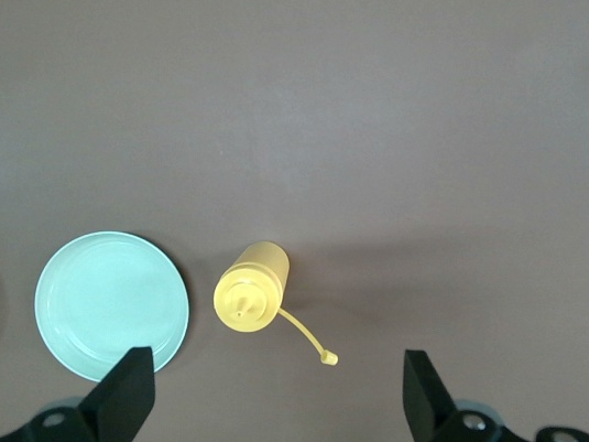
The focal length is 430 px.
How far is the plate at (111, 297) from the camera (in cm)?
55.2
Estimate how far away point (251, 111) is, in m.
0.547
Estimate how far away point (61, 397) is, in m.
0.574
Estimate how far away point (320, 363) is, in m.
0.565
